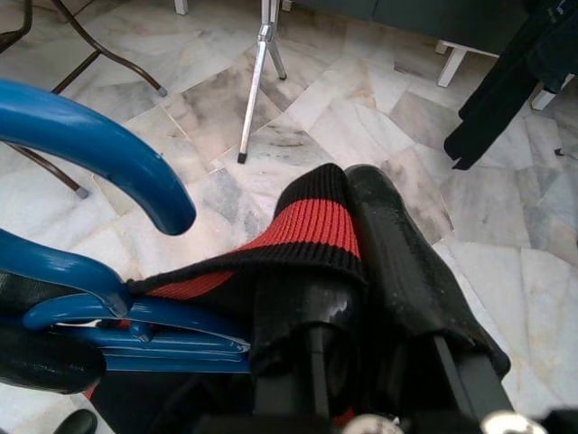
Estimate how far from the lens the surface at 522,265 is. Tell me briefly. Its depth is about 1.031 meters.
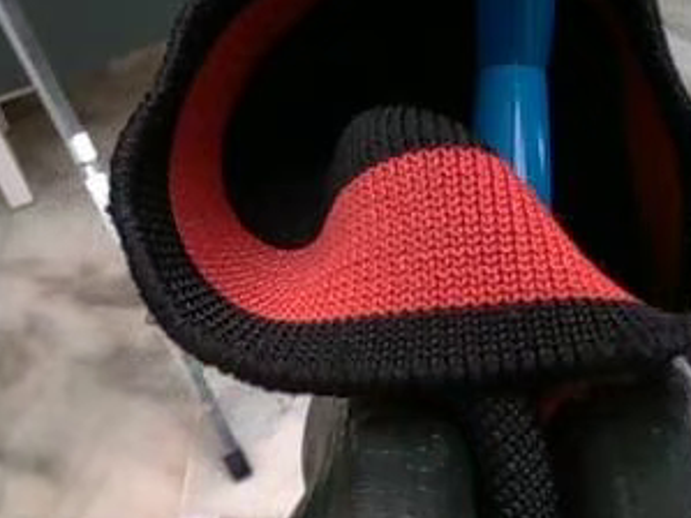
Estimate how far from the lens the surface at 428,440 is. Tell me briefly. Its depth is about 0.068 meters.
